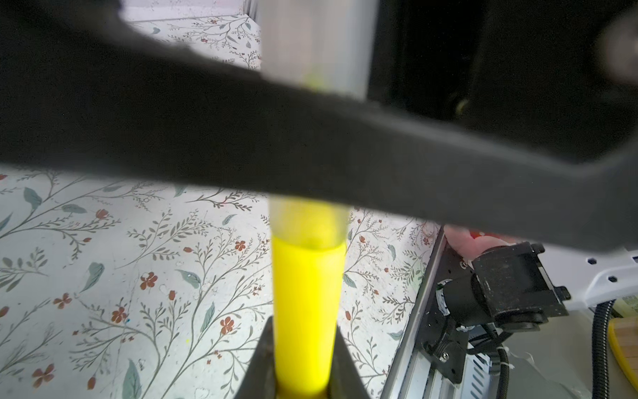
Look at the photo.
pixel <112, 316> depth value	0.221 m
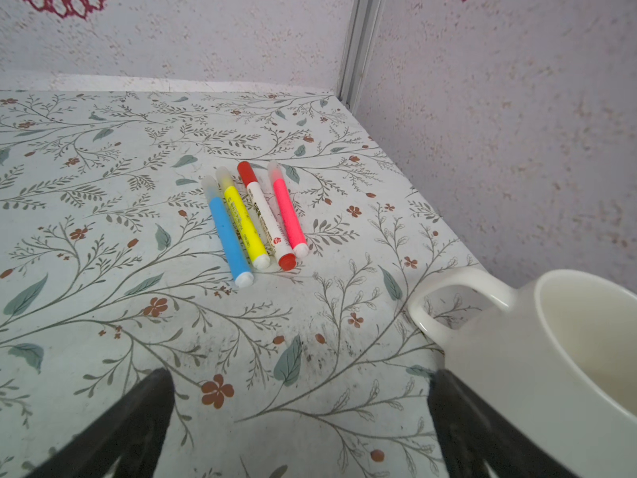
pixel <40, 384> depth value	0.151 m
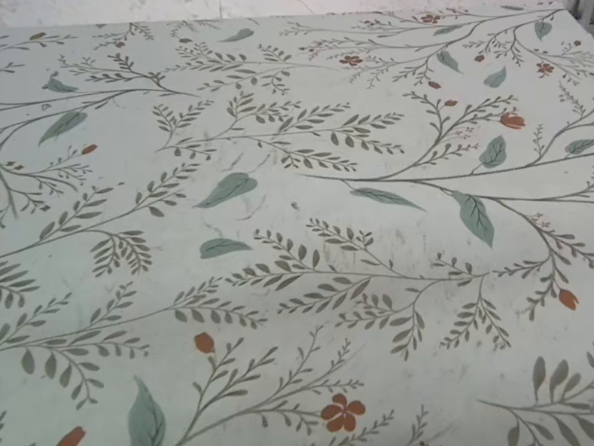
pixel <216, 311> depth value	0.231 m
